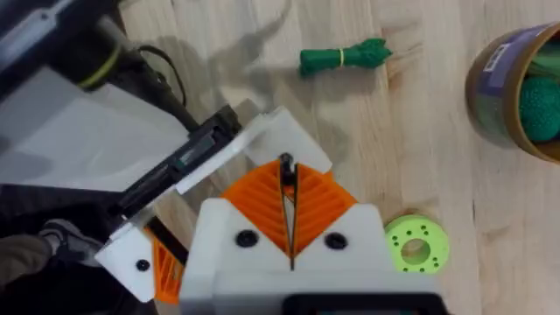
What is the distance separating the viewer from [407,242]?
1.391ft

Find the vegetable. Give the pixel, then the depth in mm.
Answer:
[340,57], 351 mm

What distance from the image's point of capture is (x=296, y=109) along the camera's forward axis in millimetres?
387

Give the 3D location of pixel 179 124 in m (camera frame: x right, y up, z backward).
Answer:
(-0.065, 0.018, -0.200)

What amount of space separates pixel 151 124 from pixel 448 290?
1.492 feet

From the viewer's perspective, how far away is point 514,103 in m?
0.291

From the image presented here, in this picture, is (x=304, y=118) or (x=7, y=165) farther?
(x=304, y=118)

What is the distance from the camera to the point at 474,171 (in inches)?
15.95

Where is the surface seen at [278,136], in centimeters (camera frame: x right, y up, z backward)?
(-0.4, 1.1, -21.3)

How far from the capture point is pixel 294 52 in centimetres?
37.2

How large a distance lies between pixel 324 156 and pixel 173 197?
10.23 inches

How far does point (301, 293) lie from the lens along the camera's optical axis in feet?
0.338

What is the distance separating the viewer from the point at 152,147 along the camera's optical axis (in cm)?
18.3

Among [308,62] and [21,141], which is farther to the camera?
[308,62]

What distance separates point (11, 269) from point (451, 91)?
133.0 centimetres

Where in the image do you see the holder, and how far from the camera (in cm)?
(189, 157), 20.0 cm

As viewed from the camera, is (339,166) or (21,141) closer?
(21,141)

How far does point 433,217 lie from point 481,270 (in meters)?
0.109

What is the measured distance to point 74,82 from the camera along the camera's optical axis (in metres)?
0.095
